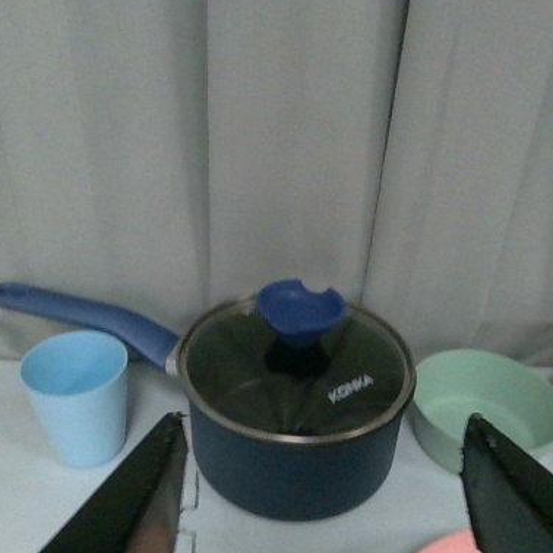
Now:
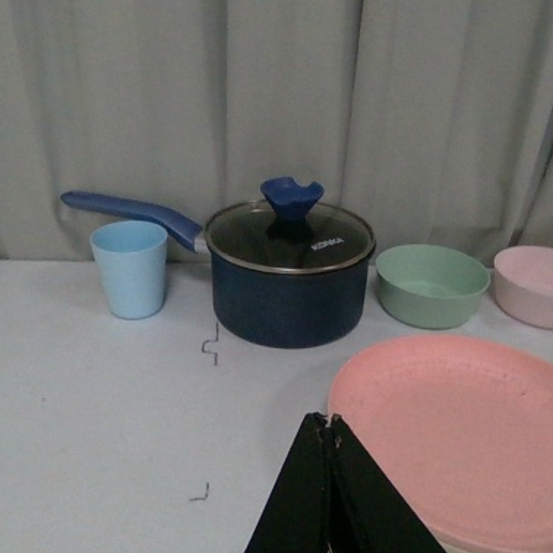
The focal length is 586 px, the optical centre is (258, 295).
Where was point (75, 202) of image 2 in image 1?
[6, 303]
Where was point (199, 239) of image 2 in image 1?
[172, 359]
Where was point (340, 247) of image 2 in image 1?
[368, 394]
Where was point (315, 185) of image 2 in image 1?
[331, 293]
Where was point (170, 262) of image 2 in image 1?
[135, 366]
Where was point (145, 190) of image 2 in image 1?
[101, 284]
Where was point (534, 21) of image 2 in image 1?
out of view
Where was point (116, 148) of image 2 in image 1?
[57, 233]
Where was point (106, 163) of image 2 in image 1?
[44, 251]
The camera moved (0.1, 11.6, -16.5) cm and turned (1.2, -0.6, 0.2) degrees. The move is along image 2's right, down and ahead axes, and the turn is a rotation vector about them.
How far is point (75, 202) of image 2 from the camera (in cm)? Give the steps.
Same point in image 1: (6, 303)
Lens distortion: small
Corrected for the turn = (6, 303) rotated by (-1.2, 0.6, -0.2) degrees = (13, 316)
Disparity in y = 316 - 202 = 114 px
Pixels from centre = 316 - 295 = 21 px
Depth = (focal length * move down - pixels from centre * move ahead) / disparity = (586 * 11.6 - 21 * (-16.5)) / 114 = (6797.6 - (-346.5)) / 114 = 7144.1 / 114 = 62.7 cm
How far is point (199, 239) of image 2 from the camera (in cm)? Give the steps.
Same point in image 1: (172, 359)
Lens distortion: small
Corrected for the turn = (172, 359) rotated by (-1.2, 0.6, -0.2) degrees = (178, 372)
Disparity in y = 372 - 239 = 133 px
Pixels from centre = 372 - 295 = 77 px
Depth = (focal length * move down - pixels from centre * move ahead) / disparity = (586 * 11.6 - 77 * (-16.5)) / 133 = (6797.6 - (-1270.5)) / 133 = 8068.1 / 133 = 60.7 cm
